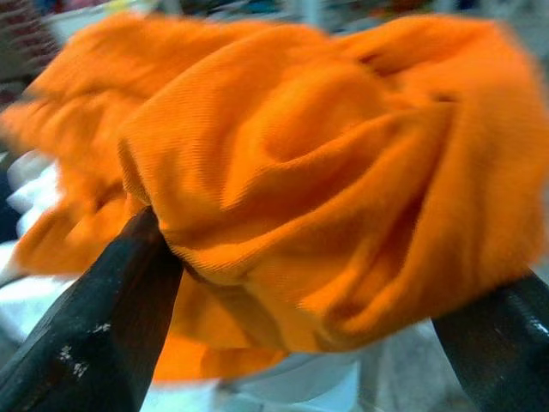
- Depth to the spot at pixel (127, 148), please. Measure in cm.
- Roughly 7.6 cm from the viewpoint.
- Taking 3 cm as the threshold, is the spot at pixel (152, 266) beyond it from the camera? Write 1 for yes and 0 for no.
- 1
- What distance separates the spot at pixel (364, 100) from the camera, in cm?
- Maybe 7.5 cm.
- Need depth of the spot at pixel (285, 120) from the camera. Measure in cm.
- 7.1 cm, roughly.
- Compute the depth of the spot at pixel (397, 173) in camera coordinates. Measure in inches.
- 2.4 in, roughly.
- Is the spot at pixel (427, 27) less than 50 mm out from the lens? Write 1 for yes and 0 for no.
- 0
